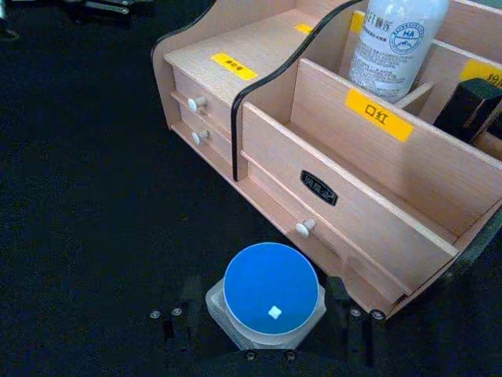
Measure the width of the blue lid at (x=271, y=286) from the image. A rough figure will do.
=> 5 cm
